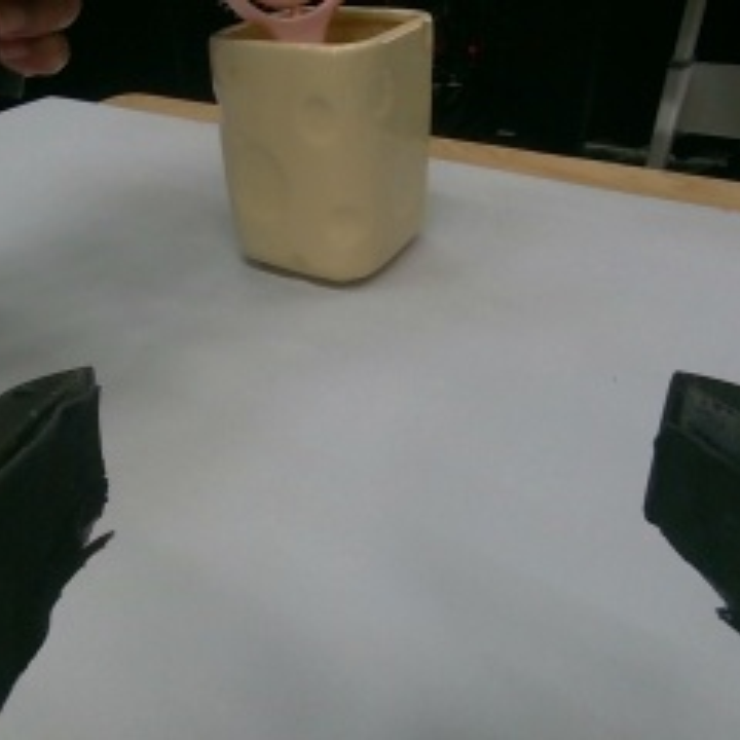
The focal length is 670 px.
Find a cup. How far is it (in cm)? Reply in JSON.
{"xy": [325, 103], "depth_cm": 27.3}
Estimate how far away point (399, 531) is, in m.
0.210
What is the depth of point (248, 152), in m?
0.306
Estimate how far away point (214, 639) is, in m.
0.185
